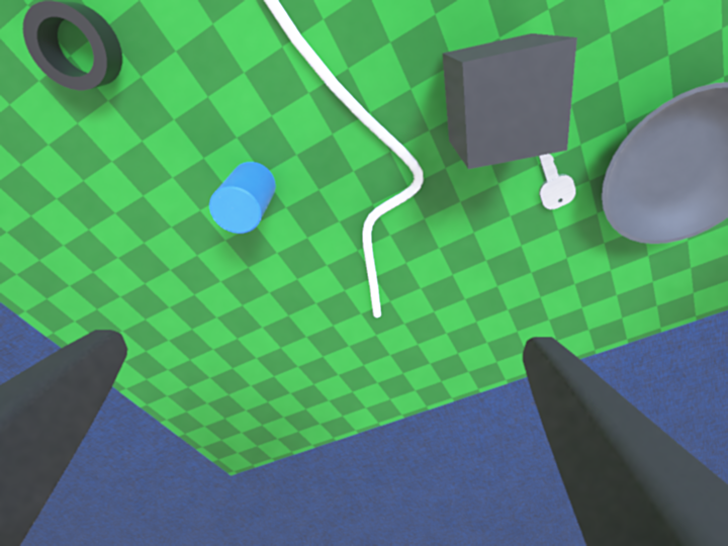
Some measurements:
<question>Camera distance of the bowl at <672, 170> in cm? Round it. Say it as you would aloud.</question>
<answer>twenty-nine centimetres</answer>
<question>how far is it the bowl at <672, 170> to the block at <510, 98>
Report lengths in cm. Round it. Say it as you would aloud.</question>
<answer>eighteen centimetres</answer>
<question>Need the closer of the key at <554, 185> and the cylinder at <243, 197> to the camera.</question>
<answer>the cylinder</answer>
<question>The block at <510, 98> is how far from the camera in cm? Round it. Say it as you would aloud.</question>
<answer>twenty-one centimetres</answer>
